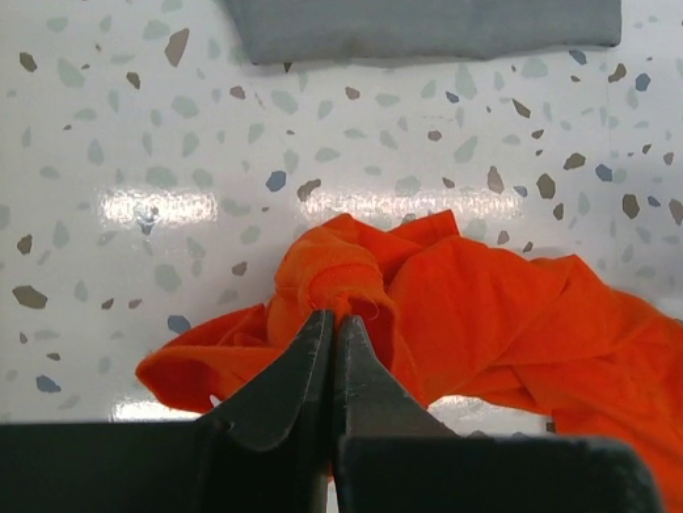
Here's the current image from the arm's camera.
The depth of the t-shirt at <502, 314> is 32.1cm.
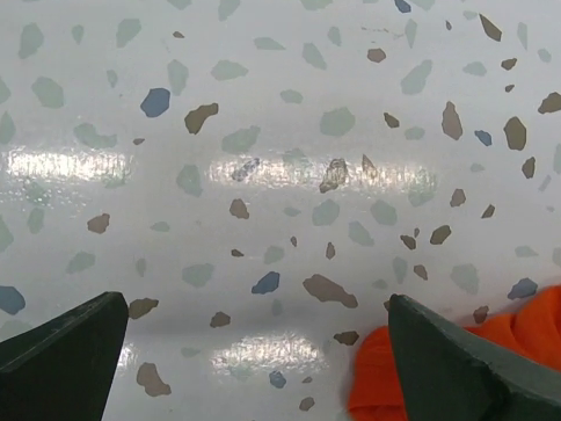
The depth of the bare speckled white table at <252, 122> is 22.8cm.
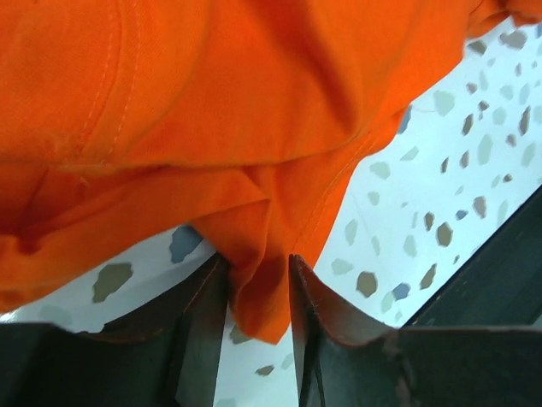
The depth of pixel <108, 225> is 10.0cm.
